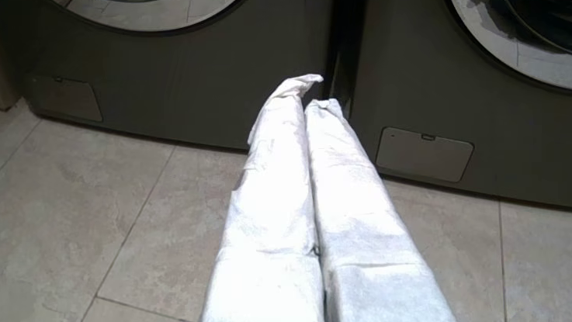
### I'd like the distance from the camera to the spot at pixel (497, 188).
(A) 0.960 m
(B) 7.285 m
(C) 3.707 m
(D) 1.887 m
(A) 0.960 m

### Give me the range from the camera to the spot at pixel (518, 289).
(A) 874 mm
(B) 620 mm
(A) 874 mm

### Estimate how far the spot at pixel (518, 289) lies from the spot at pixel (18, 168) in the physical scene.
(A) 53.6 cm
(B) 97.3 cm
(B) 97.3 cm

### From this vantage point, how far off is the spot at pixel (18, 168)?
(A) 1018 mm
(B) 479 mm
(A) 1018 mm

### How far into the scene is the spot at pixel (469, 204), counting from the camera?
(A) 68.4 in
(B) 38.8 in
(B) 38.8 in

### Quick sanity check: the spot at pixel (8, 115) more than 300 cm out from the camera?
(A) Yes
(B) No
(B) No

